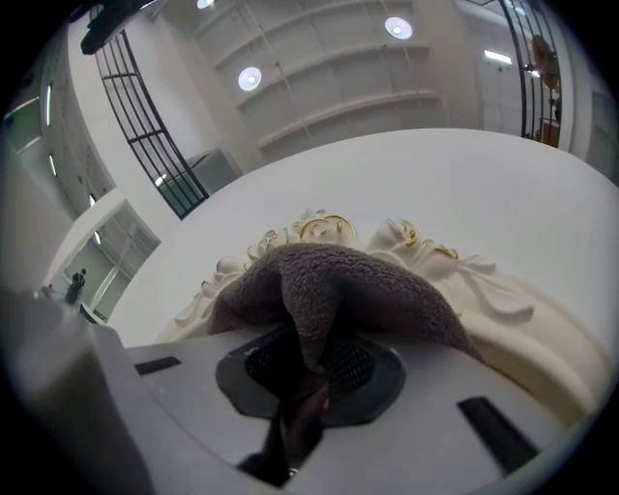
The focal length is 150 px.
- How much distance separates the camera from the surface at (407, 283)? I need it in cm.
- 6.6cm
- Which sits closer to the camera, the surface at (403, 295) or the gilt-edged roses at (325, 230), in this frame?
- the surface at (403, 295)
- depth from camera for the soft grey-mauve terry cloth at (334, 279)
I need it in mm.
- 74mm
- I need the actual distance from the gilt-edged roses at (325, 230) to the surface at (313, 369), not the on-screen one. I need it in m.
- 0.103m
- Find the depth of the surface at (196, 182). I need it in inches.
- 86.2in
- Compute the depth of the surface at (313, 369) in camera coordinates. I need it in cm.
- 8.7cm
